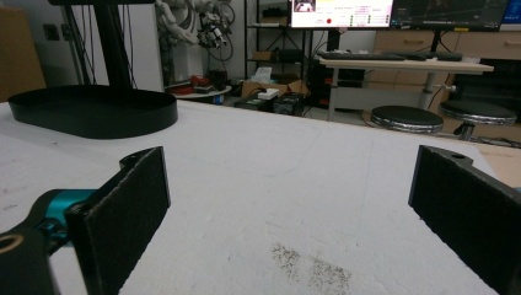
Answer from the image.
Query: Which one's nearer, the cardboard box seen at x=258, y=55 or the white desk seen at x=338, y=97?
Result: The white desk.
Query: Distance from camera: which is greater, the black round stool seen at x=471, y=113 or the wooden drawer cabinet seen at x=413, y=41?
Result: The wooden drawer cabinet.
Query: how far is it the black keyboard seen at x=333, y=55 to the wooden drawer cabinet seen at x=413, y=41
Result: 113.5 centimeters.
